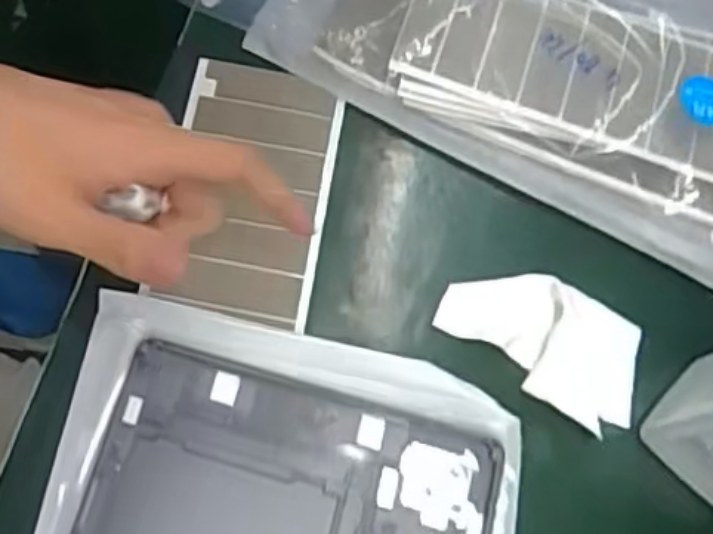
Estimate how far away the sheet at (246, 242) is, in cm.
42.1
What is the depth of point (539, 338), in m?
0.392
